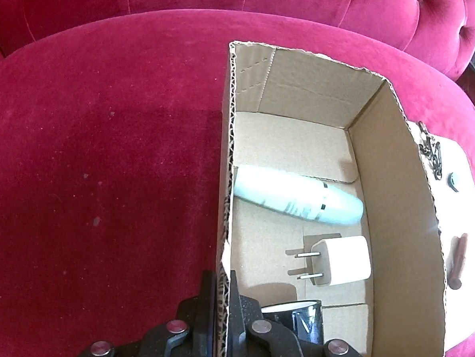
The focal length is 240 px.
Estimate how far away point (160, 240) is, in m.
0.140
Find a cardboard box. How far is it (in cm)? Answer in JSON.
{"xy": [400, 194], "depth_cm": 12.0}
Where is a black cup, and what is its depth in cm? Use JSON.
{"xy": [296, 318], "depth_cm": 10.7}
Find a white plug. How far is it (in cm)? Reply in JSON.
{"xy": [340, 260], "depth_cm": 12.0}
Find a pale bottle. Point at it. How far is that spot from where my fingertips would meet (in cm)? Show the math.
Where the fingertips would meet: at (217, 278), depth ~ 13.1 cm
Pale bottle: at (296, 196), depth ~ 13.6 cm
Forward = object depth - fingertip depth = 13.6 - 13.1 = 0.5 cm
Right of the fingertips ~ 4.6 cm
Down from the fingertips ~ -4.5 cm
Total distance = sqrt(forward**2 + right**2 + down**2) = sqrt(0.5**2 + 4.6**2 + (-4.5)**2) = 6.5 cm
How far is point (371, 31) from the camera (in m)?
0.280
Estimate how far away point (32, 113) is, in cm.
17.2
